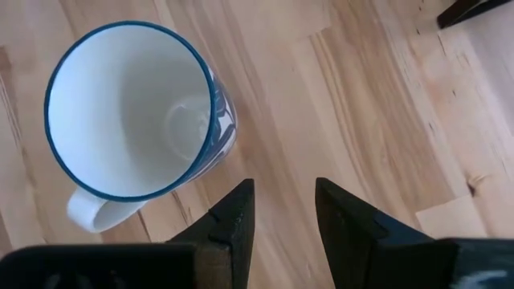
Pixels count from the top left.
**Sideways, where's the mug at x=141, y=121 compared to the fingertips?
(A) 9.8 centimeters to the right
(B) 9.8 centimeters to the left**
(B) 9.8 centimeters to the left

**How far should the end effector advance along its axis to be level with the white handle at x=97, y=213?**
1.7 centimeters

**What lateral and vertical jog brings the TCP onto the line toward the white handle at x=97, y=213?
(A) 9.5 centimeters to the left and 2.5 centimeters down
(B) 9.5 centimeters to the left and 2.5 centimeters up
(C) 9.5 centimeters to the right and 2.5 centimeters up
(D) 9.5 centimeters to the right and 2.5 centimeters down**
(A) 9.5 centimeters to the left and 2.5 centimeters down

